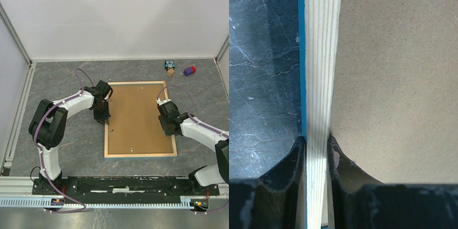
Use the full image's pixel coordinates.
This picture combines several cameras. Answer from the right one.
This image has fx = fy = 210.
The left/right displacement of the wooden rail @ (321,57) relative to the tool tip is 0.3cm to the right.
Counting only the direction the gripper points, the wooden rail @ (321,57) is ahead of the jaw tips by 0.7cm.
